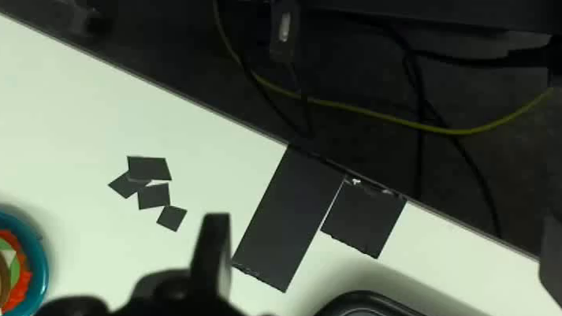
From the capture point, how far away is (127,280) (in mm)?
471

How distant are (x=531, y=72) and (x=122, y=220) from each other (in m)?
1.01

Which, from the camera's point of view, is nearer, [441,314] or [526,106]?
[441,314]

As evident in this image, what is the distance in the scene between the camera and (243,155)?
448 mm

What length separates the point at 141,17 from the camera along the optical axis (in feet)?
4.13

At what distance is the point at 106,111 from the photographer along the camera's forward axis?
17.77 inches

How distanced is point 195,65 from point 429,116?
0.52 metres

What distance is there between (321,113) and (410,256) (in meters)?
0.83

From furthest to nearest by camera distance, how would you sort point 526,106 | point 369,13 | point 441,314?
point 526,106
point 441,314
point 369,13

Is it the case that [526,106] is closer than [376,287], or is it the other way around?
[376,287]

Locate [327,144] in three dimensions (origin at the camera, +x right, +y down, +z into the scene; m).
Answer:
(0.102, -0.030, 1.275)

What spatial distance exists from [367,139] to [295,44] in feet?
2.93

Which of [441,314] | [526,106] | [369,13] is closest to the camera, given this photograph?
[369,13]

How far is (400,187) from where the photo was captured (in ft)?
4.18

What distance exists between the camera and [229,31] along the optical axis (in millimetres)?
1244

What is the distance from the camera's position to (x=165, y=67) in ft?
4.18

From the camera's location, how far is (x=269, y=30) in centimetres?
41.5

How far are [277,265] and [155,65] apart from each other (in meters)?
0.91

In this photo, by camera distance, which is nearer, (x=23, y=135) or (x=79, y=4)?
(x=23, y=135)

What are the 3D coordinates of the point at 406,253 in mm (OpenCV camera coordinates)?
(97, 74, 449)

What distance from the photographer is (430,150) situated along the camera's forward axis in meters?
1.25

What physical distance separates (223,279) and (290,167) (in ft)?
1.03

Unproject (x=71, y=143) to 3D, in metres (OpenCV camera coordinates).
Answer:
(-0.167, -0.011, 0.457)
